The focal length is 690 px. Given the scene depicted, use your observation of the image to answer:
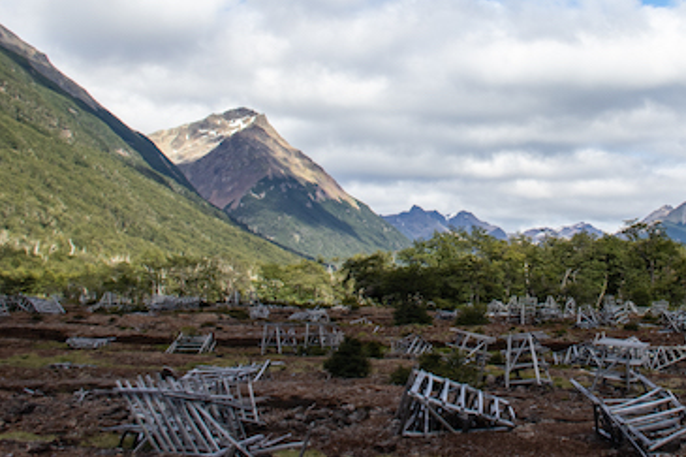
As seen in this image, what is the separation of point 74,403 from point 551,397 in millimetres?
16877

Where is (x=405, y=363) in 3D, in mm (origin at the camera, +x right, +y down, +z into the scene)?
(3522, 7009, 37336)

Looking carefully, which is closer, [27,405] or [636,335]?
[27,405]

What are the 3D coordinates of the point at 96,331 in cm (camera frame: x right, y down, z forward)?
(-1691, 702, 5505)

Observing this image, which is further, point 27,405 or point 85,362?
point 85,362

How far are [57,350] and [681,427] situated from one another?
120ft

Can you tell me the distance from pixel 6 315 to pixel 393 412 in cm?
5195

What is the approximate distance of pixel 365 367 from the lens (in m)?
34.0

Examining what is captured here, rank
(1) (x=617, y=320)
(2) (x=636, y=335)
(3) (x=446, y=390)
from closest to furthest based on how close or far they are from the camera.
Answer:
(3) (x=446, y=390), (2) (x=636, y=335), (1) (x=617, y=320)

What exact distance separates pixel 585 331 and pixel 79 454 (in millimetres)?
39478

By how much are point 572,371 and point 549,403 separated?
8483mm

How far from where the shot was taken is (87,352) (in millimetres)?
43967

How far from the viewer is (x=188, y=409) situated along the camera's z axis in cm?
1930

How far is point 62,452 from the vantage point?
18688mm

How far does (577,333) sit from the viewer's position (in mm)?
48860

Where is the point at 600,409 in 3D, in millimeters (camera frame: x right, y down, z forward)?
(7503, 5230, 19656)

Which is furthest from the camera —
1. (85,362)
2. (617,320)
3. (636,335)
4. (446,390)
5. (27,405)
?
(617,320)

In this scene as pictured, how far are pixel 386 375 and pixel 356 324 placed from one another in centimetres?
2712

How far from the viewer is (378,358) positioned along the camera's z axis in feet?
133

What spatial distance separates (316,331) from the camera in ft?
161

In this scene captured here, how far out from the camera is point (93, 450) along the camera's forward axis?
62.9 ft

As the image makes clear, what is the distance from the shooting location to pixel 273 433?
2142cm

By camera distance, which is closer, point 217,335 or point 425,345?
point 425,345
